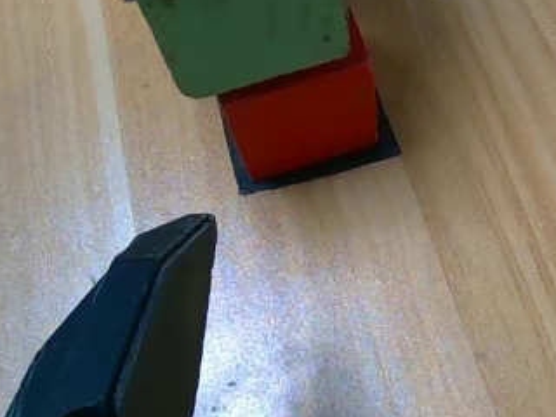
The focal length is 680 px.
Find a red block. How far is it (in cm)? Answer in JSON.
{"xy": [304, 119], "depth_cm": 18.3}
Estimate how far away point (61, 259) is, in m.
0.194
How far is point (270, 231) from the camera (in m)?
0.194
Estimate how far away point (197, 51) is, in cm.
14.7
